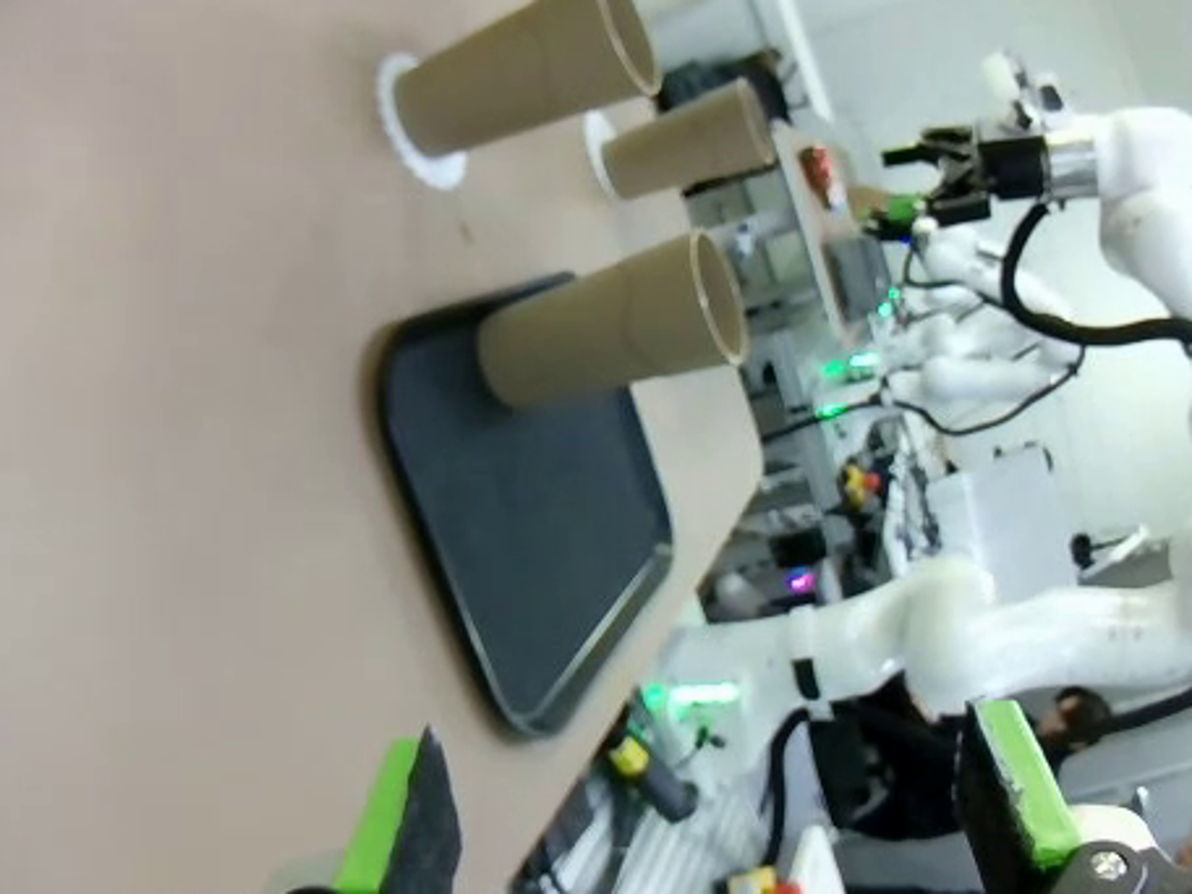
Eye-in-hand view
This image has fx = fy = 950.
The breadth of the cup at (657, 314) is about 73 mm.
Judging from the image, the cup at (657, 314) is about 171 mm long.
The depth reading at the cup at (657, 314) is 556 mm.
